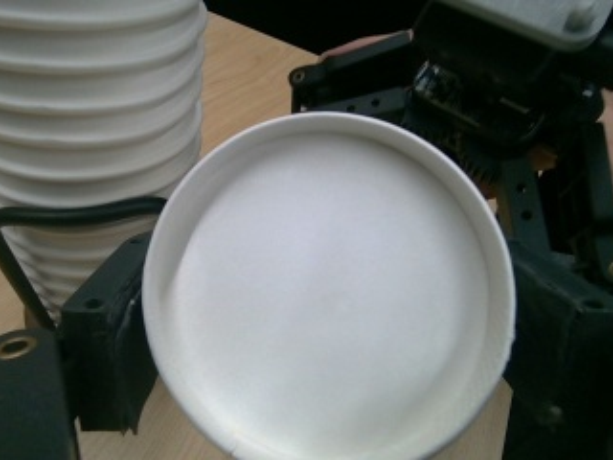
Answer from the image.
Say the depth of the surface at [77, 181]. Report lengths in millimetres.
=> 129
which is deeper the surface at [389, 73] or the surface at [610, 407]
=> surface at [389, 73]
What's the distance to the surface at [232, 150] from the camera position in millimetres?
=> 71
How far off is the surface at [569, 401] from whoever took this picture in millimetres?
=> 71
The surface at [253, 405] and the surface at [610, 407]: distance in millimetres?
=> 58
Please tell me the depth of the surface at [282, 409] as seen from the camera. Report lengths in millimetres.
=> 71
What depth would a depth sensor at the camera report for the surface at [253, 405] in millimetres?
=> 71
